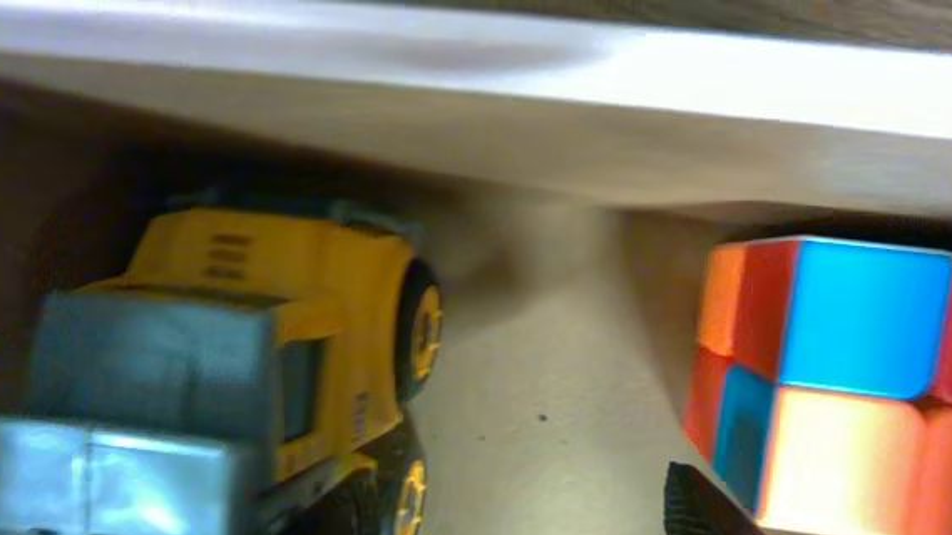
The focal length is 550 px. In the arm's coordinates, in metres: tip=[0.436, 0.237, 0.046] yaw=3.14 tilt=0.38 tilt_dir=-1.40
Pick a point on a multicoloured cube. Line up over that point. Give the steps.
Multicoloured cube: pixel (862, 385)
Spot straight below the gripper: (521, 418)
Offset right in the image: about 0.059 m
Offset up in the image: about 0.021 m
Image right, in the arm's axes = (cos(yaw), sin(yaw)) = (cos(3.14), sin(3.14)) = (-1.000, 0.002)
Image up, in the arm's axes = (-sin(yaw), cos(yaw)) = (-0.002, -1.000)
Move = offset right * image right + offset up * image up = 0.059 * (-1.000, 0.002) + 0.021 * (-0.002, -1.000) = (-0.059, -0.021) m
Target = tip + move = (0.436, 0.237) + (-0.059, -0.021) = (0.377, 0.216) m
Length of the move = sqrt((-0.059)^2 + (-0.021)^2) = 0.063 m
Lined up before moving (within 0.02 m)? 0.063 >= 0.02, so no
